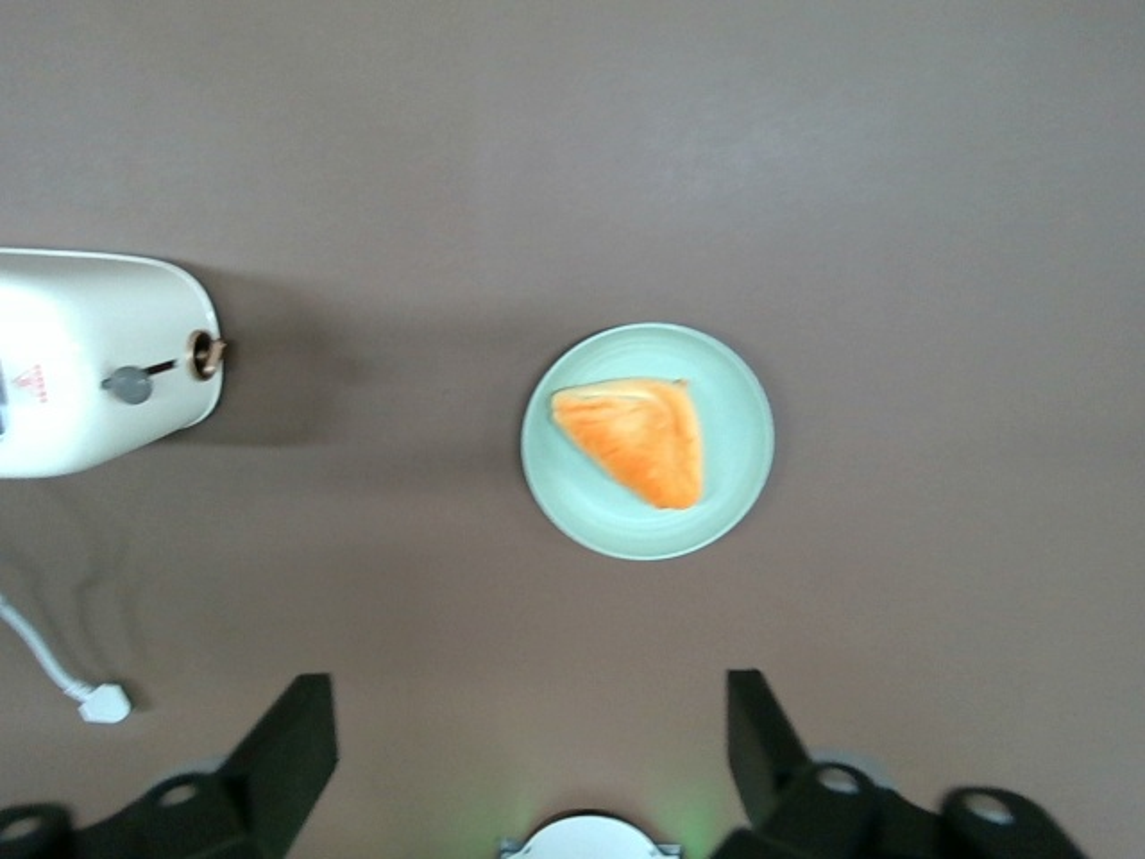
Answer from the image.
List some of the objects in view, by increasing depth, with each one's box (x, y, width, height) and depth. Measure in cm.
white appliance: [0, 249, 225, 229], 42.3 cm
bread slice: [551, 378, 152, 130], 52.9 cm
light green plate: [521, 324, 254, 236], 58.3 cm
white cable: [0, 592, 131, 131], 64.1 cm

